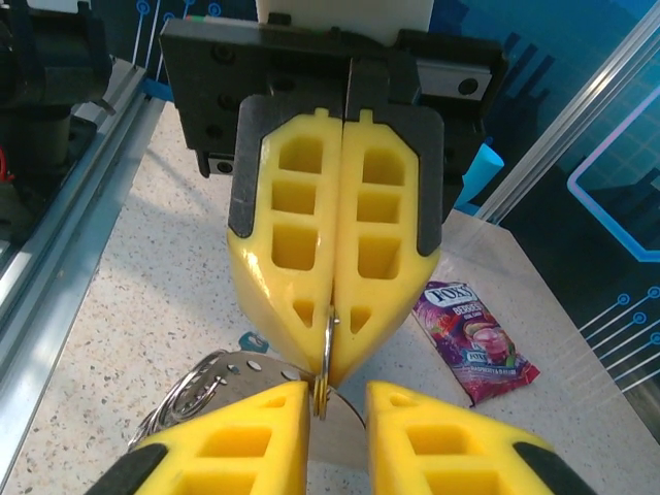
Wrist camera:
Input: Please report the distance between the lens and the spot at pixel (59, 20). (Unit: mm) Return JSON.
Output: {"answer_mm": 288}
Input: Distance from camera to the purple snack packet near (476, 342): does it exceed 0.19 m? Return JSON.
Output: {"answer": true}
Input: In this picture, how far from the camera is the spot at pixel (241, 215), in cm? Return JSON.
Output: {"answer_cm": 10}
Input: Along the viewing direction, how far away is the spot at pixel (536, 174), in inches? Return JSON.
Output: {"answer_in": 32}
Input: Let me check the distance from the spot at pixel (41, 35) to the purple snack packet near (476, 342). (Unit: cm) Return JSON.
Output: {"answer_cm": 48}
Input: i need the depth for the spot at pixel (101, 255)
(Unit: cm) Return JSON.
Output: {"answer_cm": 35}
